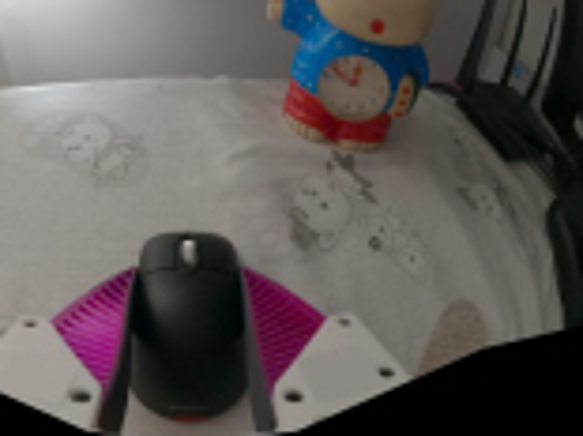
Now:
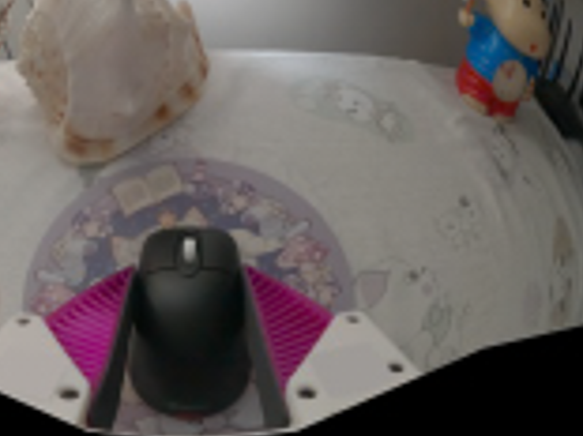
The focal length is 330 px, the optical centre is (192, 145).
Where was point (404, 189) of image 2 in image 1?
[74, 246]
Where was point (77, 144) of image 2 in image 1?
out of view
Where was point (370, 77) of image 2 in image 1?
[134, 104]
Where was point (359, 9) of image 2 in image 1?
[213, 24]
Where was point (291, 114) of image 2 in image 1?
[8, 153]
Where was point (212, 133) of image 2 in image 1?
out of view
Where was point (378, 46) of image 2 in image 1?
[245, 64]
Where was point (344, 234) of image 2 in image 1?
out of view
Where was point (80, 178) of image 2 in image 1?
out of view
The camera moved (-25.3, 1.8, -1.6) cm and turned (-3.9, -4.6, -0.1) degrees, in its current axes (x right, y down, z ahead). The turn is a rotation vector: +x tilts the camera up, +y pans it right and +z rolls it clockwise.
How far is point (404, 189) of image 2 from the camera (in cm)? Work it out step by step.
Same point in image 1: (74, 246)
Lens distortion: too large to triangulate
Estimated depth: about 24.4 cm
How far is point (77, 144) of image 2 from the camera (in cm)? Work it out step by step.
Same point in image 1: out of view, so can't triangulate
Estimated depth: about 26.8 cm
